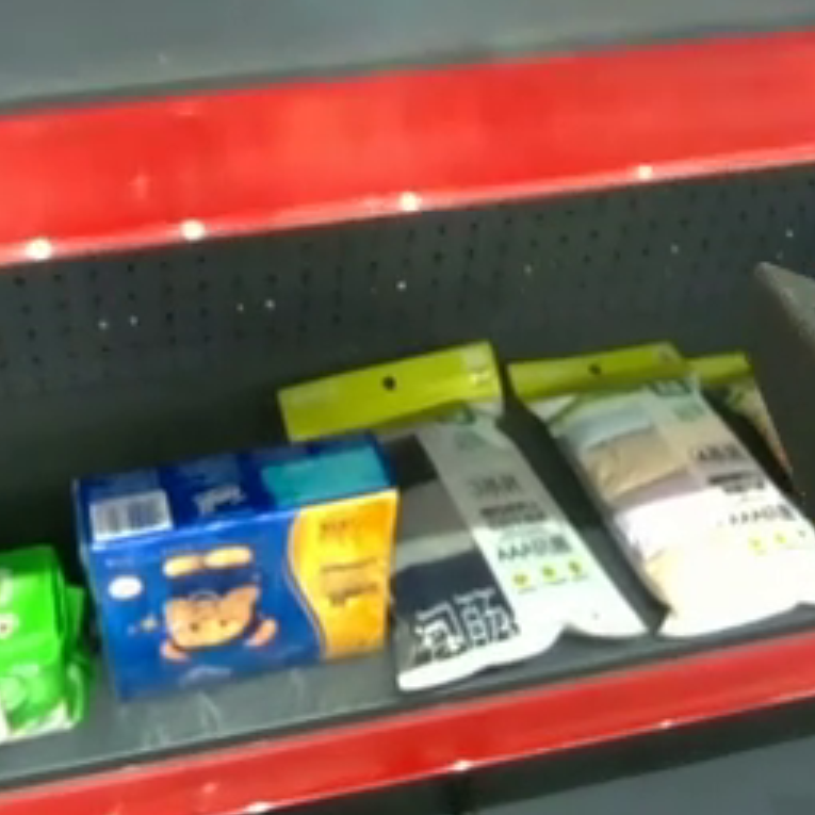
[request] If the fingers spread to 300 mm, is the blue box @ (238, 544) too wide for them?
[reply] no
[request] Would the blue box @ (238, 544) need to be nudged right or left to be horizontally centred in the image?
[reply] right
